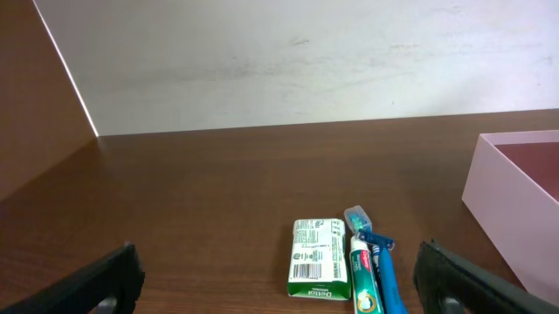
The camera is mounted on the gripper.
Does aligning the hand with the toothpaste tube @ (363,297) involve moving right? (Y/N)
Y.
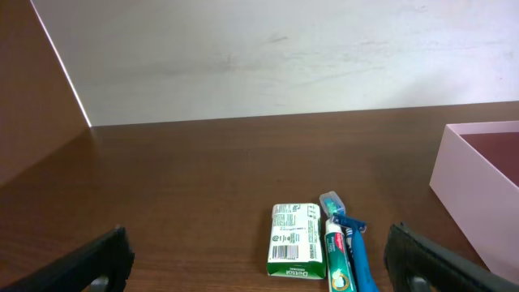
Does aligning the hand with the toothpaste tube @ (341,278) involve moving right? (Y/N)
Y.
